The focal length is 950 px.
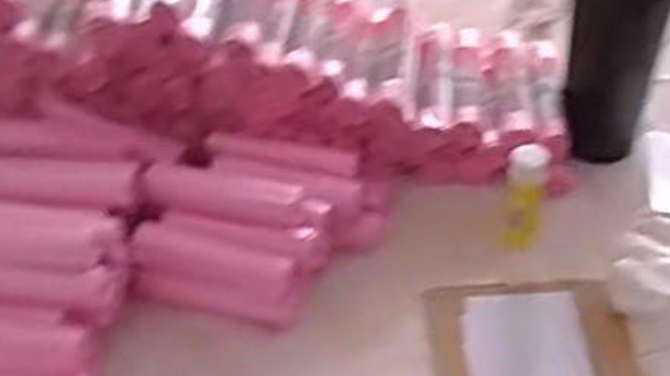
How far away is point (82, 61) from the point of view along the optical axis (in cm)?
69.5

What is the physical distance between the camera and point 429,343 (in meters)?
0.652

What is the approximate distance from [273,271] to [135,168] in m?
0.125

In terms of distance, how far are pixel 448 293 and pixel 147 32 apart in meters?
0.287

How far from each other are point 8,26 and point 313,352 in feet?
1.038

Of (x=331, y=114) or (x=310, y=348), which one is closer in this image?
(x=310, y=348)

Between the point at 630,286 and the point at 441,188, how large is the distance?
0.167 meters

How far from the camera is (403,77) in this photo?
73.5 centimetres

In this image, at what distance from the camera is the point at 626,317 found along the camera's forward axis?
2.138ft

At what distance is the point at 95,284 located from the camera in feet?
2.037

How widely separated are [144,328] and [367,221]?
180 mm

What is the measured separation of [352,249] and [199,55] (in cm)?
18.2

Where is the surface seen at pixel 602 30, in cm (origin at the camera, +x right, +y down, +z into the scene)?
(19.7, -11.6, 69.6)

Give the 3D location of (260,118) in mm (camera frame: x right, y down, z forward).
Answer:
(-57, -53, 719)

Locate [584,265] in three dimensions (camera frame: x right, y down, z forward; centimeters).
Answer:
(18.0, 5.6, 68.3)

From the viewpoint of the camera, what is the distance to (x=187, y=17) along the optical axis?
2.244 feet

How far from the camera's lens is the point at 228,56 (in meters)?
0.699

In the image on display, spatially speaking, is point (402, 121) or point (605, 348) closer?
point (605, 348)

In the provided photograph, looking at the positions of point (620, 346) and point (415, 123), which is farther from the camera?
point (415, 123)

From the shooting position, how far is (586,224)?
28.29 inches

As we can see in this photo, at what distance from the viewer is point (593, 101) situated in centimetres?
73.5
